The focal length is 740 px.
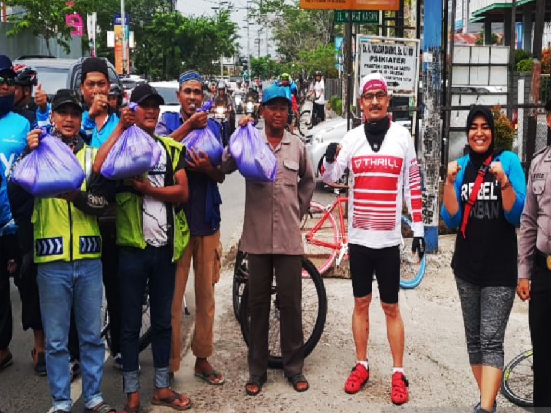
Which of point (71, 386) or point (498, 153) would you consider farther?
point (71, 386)

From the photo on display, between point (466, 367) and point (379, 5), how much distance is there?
22.1ft

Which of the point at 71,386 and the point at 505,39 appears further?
the point at 505,39

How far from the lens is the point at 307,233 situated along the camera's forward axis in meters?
7.70

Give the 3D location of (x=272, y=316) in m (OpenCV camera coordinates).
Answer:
(-0.02, 0.88, 5.96)

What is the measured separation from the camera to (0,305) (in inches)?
193

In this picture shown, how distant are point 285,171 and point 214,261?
2.81ft

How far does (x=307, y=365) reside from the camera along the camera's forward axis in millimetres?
5482

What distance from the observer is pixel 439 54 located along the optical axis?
26.0ft

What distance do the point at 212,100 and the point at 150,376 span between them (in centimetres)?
216

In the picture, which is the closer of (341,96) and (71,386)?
(71,386)

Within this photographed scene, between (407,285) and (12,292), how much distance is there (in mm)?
3975

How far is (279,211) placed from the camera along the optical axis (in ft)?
16.4

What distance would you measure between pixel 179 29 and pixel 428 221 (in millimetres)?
47707

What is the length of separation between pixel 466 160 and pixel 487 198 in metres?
0.27

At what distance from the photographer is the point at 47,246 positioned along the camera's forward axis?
14.2 feet

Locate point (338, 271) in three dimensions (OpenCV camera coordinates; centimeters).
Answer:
(66, 67, 772)

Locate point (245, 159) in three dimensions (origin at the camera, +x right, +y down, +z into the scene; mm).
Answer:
(-192, -298, 4749)

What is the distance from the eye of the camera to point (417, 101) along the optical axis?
418 inches

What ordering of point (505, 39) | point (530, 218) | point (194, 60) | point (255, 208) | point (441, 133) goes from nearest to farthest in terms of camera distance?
point (530, 218), point (255, 208), point (441, 133), point (505, 39), point (194, 60)

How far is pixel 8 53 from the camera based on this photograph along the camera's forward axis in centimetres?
3415

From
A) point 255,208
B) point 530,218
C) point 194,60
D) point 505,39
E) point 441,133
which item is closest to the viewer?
point 530,218

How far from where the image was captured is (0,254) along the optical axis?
4.43 meters
